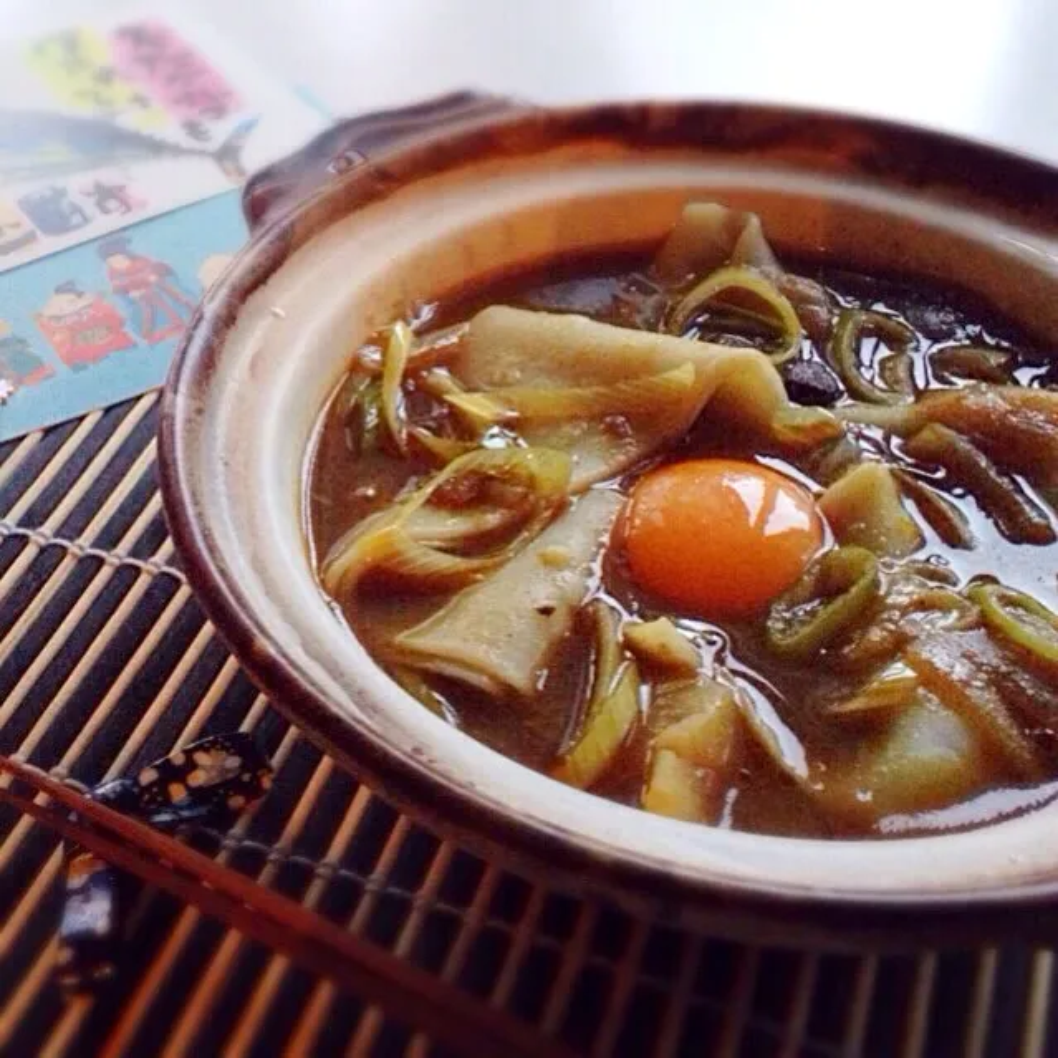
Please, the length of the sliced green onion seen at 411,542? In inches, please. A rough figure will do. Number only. 2
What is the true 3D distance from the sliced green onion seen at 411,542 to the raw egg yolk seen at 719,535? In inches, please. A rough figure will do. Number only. 2
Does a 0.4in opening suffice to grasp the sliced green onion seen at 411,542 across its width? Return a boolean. False
